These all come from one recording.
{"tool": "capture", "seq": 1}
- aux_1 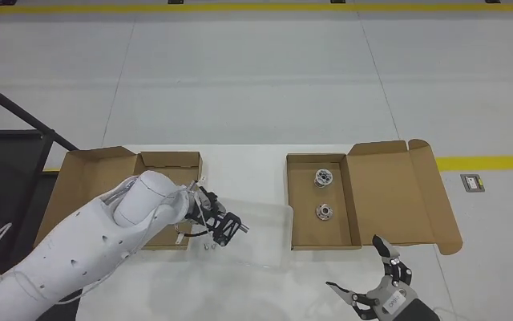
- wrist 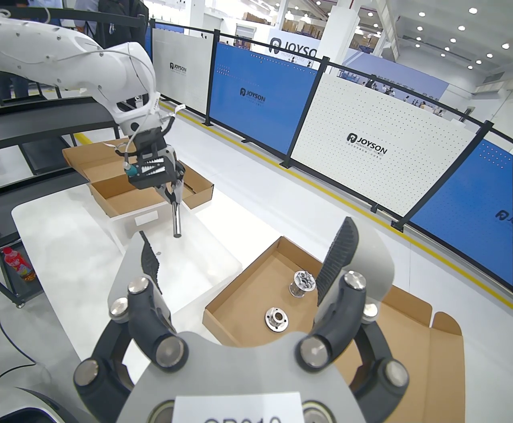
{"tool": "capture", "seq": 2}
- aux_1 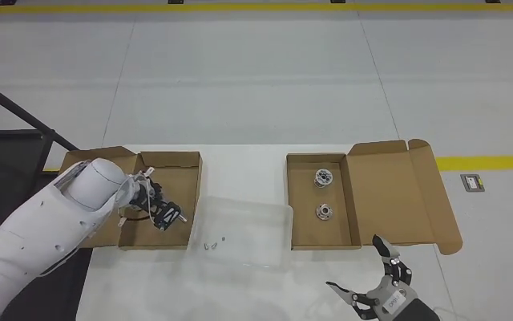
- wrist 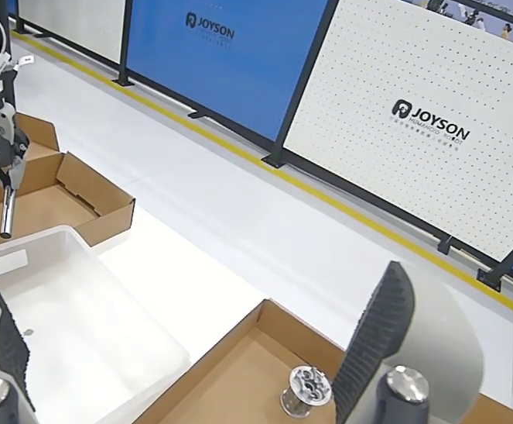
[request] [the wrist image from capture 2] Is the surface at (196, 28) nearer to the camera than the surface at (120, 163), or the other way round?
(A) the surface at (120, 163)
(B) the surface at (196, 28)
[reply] (A) the surface at (120, 163)
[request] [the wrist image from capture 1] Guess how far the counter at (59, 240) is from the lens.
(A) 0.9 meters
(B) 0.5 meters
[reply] (B) 0.5 meters
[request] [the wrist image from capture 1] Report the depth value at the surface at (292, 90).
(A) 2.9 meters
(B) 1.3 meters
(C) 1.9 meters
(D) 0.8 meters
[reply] (C) 1.9 meters
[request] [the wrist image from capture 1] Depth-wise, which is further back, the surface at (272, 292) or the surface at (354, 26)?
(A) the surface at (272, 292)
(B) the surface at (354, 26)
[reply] (B) the surface at (354, 26)
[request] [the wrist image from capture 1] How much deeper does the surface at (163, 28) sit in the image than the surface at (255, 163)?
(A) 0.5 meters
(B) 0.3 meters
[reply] (A) 0.5 meters
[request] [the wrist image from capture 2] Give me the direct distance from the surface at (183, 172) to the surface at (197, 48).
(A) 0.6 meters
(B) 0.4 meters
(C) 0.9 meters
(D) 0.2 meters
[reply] (C) 0.9 meters
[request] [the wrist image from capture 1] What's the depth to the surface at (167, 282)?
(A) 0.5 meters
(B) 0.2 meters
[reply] (A) 0.5 meters
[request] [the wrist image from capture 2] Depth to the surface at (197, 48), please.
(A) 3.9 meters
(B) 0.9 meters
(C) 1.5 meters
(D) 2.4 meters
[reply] (D) 2.4 meters
